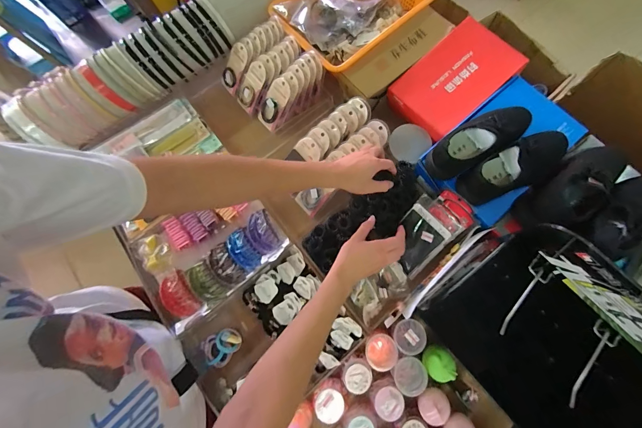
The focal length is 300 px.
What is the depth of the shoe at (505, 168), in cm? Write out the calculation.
Edges: (465, 199), (567, 138)
Real size across the line of sight ≈ 23.1 cm
Size in pixels = √((567 - 465)² + (199 - 138)²) = 119 px
Distance from the camera = focal length × real size / size in pixels = 300 × 23.1 / 119 = 58.2 cm
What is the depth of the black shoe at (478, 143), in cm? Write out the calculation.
Edges: (426, 171), (529, 110)
Real size across the line of sight ≈ 24.5 cm
Size in pixels = √((529 - 426)² + (171 - 110)²) = 120 px
Distance from the camera = focal length × real size / size in pixels = 300 × 24.5 / 120 = 61.2 cm
